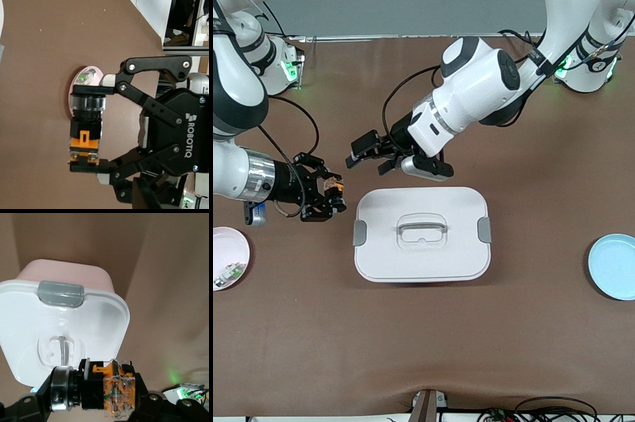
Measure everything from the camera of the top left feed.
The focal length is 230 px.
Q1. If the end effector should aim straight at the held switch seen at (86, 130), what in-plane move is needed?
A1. right: 0.02 m and up: 0.03 m

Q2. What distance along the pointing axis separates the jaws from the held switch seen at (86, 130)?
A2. 0.04 m

